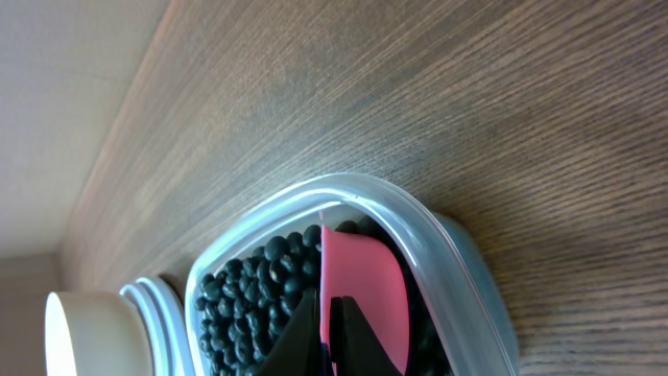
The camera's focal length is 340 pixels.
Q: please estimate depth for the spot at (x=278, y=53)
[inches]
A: 9.4 in
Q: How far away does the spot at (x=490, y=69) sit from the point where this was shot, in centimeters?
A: 14.3 cm
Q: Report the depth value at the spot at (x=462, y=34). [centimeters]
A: 15.0 cm
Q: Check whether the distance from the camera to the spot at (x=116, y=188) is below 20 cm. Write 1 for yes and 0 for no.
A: 0
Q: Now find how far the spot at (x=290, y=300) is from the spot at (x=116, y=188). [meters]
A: 0.503 m
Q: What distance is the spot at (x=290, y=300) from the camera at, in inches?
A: 5.0 in
